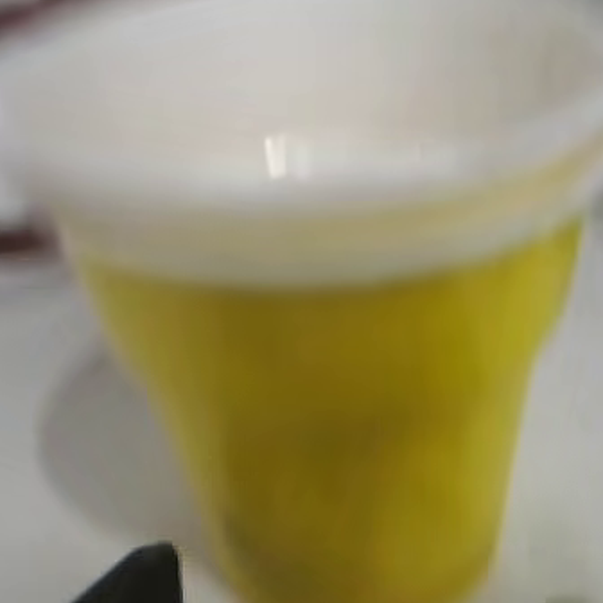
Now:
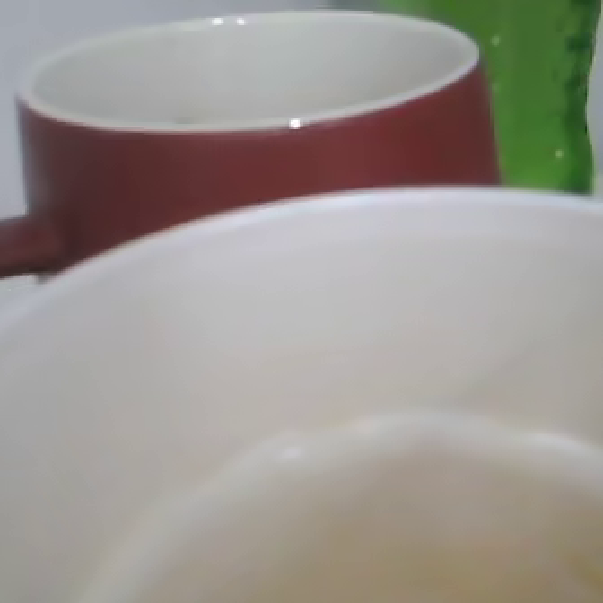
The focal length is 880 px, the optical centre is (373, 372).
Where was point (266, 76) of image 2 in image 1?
out of view
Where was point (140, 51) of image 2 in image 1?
out of view
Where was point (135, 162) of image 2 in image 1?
out of view
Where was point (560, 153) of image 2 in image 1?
out of view
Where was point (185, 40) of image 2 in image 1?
out of view
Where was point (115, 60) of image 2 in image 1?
out of view
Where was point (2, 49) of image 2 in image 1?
out of view
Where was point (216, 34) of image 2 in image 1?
out of view
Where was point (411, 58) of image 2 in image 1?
out of view
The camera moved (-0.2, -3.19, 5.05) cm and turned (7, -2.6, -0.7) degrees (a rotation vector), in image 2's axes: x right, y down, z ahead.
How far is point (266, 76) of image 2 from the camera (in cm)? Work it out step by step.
Same point in image 1: out of view, so can't triangulate
Depth by eye ≈ 18.1 cm
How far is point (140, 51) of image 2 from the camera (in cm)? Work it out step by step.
Same point in image 1: out of view, so can't triangulate
Depth by eye ≈ 17.2 cm
